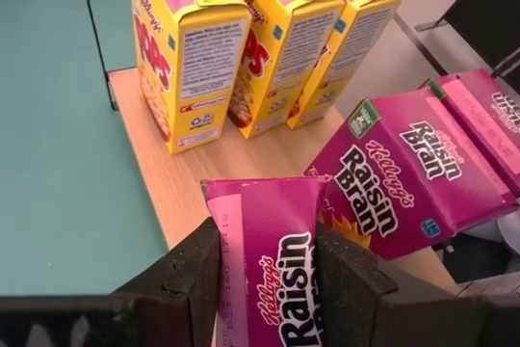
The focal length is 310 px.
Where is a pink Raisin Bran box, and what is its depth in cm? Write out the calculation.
Pixel: (416, 188)
Edge pixels: (371, 98), (433, 243)
Size in the image = sqrt((433 - 371)^2 + (243 - 98)^2) = 158 px
Actual size: about 6.8 cm
Depth = focal length * actual size / size in the image = 310 * 6.8 / 158 = 13.3 cm
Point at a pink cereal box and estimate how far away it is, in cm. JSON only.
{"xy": [502, 130], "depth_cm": 14.9}
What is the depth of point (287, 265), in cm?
8.7
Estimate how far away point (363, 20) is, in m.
0.194
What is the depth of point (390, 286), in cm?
6.1
